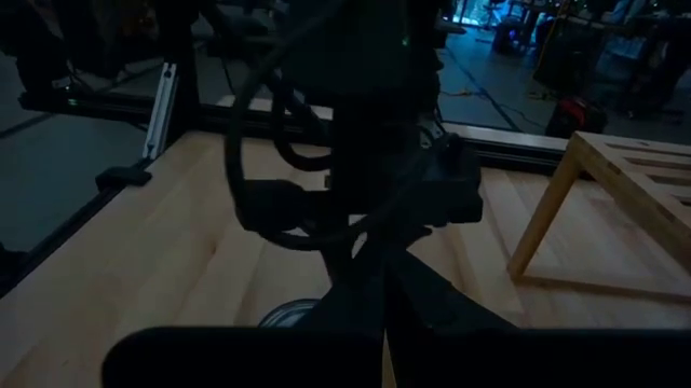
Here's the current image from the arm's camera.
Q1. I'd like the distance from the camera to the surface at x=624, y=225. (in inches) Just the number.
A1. 19.5

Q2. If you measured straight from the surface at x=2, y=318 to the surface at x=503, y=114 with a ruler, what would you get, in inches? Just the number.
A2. 132.7

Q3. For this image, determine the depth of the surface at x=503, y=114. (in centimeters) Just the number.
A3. 309.5

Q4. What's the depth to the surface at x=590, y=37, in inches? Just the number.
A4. 137.8

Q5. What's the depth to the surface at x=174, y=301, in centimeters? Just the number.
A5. 31.2

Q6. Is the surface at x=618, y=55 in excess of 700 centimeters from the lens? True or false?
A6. False.

